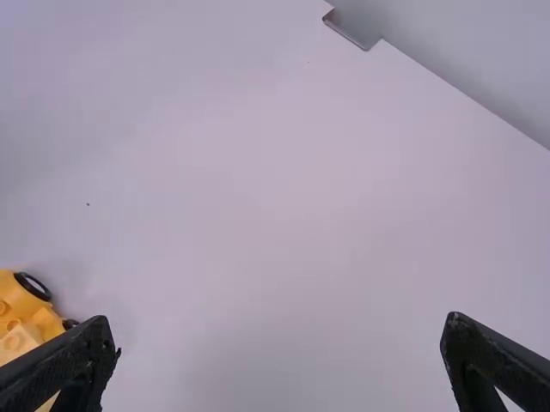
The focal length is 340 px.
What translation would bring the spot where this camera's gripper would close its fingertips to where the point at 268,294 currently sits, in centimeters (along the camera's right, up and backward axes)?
(-0.6, -3.0, -16.1)

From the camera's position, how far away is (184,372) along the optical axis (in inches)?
9.07

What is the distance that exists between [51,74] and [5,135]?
0.233 feet

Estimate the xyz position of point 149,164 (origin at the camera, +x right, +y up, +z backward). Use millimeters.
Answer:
(-107, 39, -285)

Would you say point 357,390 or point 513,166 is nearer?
point 357,390

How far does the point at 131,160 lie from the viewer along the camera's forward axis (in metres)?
0.284

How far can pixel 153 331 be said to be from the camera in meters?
0.237

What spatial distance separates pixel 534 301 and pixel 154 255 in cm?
31.3

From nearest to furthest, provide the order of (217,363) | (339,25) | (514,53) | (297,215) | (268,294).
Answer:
1. (217,363)
2. (268,294)
3. (297,215)
4. (514,53)
5. (339,25)

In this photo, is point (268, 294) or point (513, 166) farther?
point (513, 166)

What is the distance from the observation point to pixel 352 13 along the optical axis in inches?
15.32

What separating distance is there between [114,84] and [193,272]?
0.194m

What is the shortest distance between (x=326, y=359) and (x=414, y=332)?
73 millimetres

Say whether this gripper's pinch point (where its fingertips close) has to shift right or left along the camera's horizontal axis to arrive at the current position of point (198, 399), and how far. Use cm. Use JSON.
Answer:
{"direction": "left", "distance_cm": 5.3}

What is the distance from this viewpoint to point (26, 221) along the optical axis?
25.5 cm

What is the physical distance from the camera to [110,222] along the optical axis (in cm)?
26.3

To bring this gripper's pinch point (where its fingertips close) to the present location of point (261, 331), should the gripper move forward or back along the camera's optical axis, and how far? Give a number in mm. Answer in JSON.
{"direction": "forward", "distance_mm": 151}

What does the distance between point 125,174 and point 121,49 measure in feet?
0.456

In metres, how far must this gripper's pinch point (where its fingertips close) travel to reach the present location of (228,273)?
0.169

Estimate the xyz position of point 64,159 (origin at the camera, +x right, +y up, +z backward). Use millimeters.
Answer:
(-176, 42, -277)

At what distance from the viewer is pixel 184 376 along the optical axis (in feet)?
0.753

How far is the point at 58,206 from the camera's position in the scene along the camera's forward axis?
262 millimetres

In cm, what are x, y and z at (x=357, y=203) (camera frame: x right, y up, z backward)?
(7.1, 0.5, -29.4)

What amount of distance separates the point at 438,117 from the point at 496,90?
0.263 ft

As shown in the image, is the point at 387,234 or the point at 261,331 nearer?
the point at 261,331

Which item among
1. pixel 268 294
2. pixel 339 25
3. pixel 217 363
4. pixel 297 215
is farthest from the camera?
pixel 339 25

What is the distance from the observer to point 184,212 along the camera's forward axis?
27.3 cm
